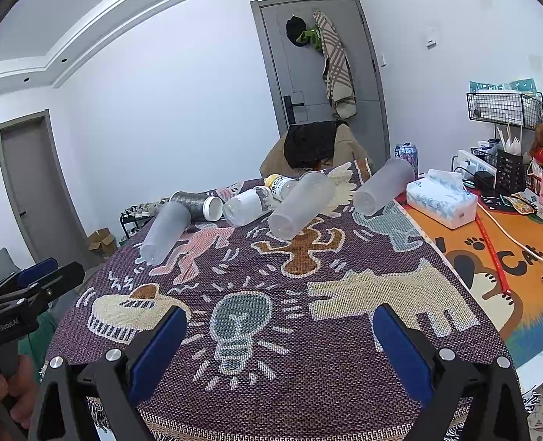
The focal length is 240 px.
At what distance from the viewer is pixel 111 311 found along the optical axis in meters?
0.311

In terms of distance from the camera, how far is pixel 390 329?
8.6 centimetres

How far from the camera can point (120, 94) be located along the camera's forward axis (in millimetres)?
1666

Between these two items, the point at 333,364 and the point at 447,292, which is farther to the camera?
the point at 447,292

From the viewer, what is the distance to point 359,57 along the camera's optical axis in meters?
1.459

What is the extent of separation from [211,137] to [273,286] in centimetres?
180.9

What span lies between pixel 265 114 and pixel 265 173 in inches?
30.28

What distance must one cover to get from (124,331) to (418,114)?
1.635 meters

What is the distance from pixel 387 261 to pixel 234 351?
9.23 inches

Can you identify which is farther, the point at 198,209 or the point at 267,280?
the point at 198,209

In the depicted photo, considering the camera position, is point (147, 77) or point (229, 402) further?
point (147, 77)

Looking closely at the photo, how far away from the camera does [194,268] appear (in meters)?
0.393

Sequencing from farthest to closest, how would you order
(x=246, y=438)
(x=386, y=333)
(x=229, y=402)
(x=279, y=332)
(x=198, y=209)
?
(x=198, y=209) → (x=279, y=332) → (x=229, y=402) → (x=246, y=438) → (x=386, y=333)

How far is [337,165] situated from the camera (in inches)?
39.17

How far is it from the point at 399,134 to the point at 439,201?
144.0cm

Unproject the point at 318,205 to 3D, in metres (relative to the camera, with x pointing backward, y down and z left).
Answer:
(-0.450, -0.029, -0.091)

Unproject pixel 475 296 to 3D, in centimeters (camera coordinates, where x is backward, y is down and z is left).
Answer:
(-19.9, 8.9, -25.7)

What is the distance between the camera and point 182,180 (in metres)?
2.021

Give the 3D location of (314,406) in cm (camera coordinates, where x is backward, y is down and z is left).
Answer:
(-15.0, 15.6, -3.5)

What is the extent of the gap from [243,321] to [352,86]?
1816 mm

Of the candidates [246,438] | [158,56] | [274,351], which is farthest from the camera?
[158,56]

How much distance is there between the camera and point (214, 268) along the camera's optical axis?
38.1 centimetres

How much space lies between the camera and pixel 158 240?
43.6 cm
